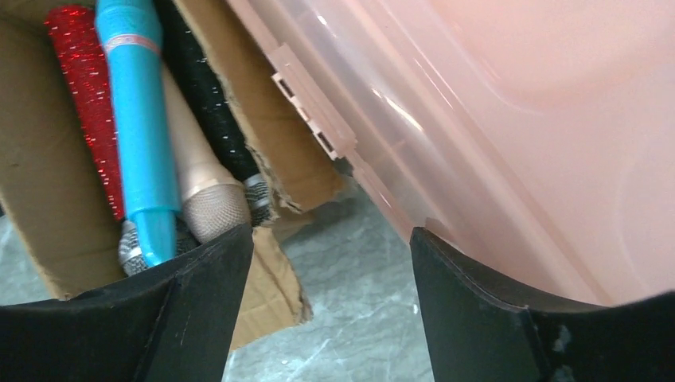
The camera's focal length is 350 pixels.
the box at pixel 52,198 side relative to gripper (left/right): left
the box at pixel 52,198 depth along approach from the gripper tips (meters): 0.06
